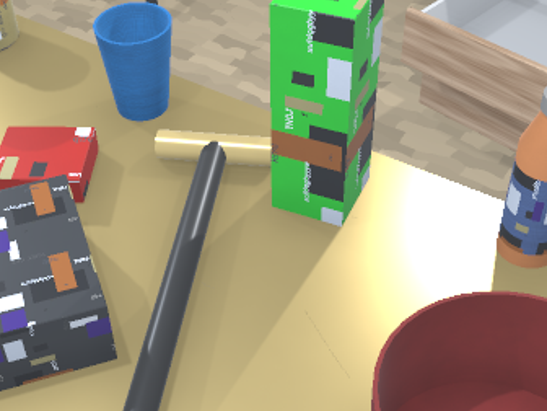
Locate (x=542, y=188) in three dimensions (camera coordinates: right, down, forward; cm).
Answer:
(19.8, -1.2, 70.9)

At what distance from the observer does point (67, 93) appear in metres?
0.952

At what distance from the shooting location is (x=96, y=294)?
2.174ft

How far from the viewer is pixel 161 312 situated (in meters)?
0.699

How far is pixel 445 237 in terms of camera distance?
0.793m

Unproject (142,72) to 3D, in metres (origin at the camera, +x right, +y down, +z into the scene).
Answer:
(-0.124, -0.125, 0.869)

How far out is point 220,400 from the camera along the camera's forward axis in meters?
0.670

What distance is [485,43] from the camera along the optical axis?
4.824 ft

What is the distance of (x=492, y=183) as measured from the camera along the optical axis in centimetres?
178.0

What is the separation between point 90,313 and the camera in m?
0.654

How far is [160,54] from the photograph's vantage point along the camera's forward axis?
0.867 m
